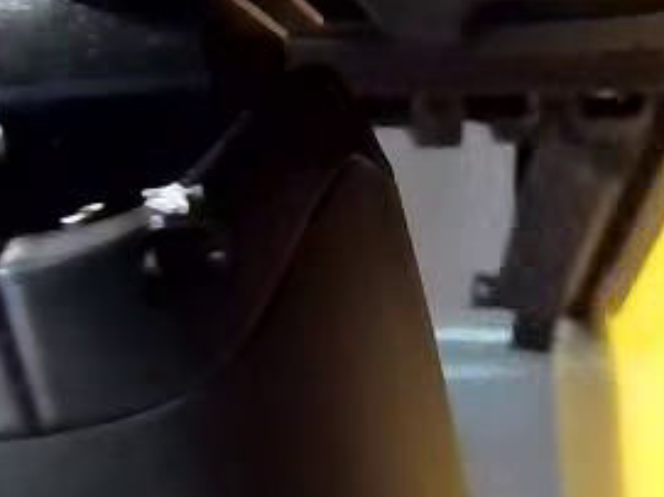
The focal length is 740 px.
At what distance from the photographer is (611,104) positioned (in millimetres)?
87

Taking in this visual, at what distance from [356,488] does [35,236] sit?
3.4 centimetres

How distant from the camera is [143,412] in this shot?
5.6cm

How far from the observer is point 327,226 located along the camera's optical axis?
68 millimetres

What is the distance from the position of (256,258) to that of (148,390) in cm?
1.2

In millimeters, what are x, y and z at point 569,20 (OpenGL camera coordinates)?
(22, 21, -64)

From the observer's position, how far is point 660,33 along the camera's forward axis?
6.2cm

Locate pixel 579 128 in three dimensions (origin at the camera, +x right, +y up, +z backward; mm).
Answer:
(32, 15, -91)

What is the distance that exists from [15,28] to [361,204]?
0.03 m

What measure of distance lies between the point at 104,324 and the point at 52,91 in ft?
0.07

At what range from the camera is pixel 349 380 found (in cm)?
6.9

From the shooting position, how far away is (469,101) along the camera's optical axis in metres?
0.09

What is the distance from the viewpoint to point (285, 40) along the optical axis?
73 millimetres

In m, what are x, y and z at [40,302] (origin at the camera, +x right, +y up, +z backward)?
(-0.019, -0.003, -0.054)

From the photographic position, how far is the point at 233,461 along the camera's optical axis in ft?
0.19

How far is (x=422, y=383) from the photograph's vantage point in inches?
3.19

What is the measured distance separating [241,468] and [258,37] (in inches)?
1.41
